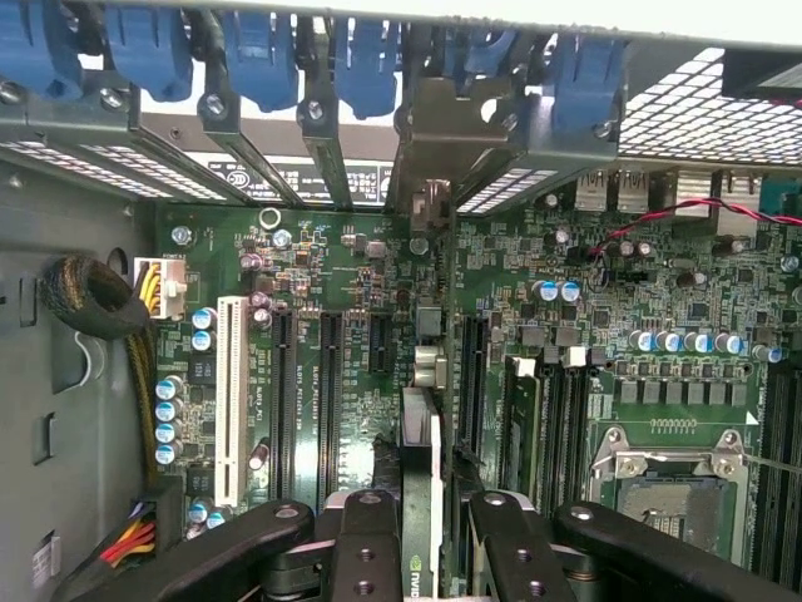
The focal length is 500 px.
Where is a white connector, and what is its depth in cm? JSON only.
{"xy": [171, 297], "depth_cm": 19.2}
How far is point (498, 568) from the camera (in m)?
0.078
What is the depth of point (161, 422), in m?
0.205
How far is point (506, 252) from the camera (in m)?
0.216
